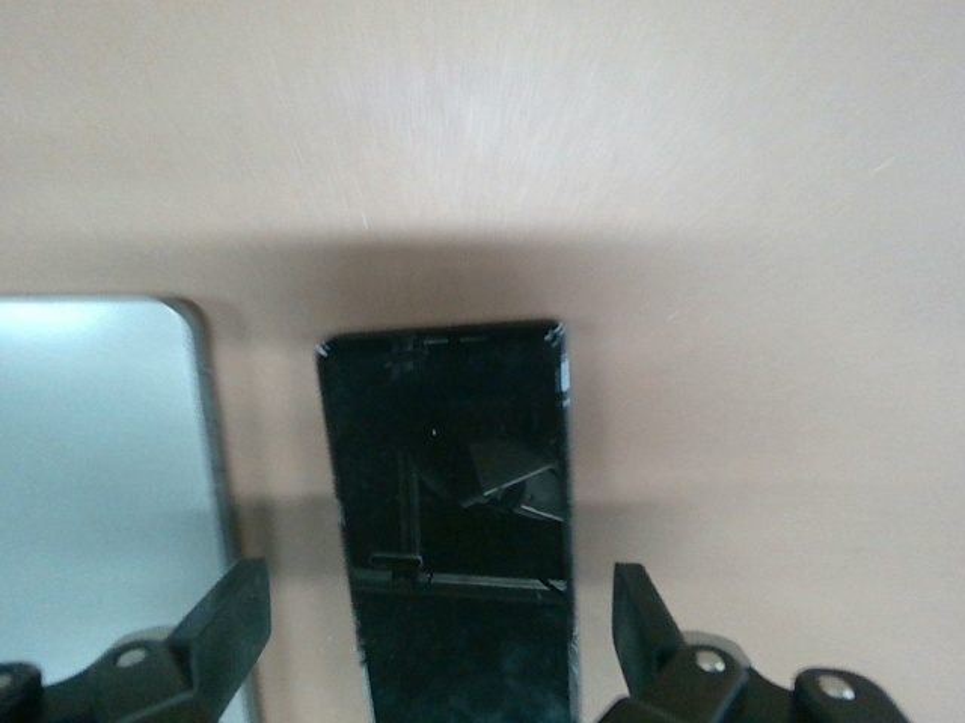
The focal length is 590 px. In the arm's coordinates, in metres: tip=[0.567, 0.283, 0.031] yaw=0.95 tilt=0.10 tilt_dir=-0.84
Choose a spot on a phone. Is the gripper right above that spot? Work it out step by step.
Phone: at (454, 514)
Spot straight below the gripper: (450, 555)
Error right in the image ~ 0.002 m
Error up in the image ~ 0.013 m
Image right, in the arm's axes = (cos(yaw), sin(yaw)) = (cos(0.95), sin(0.95)) = (0.582, 0.813)
Image up, in the arm's axes = (-sin(yaw), cos(yaw)) = (-0.813, 0.582)
Move = error right * image right + error up * image up = 0.002 * (0.582, 0.813) + 0.013 * (-0.813, 0.582) = (-0.009, 0.009) m
New position = tip + move = (0.567, 0.283) + (-0.009, 0.009) = (0.558, 0.292) m
Length of the move = sqrt((-0.009)**2 + 0.009**2) = 0.013 m
Lined up (within 0.02 m)? 0.013 < 0.02, so yes
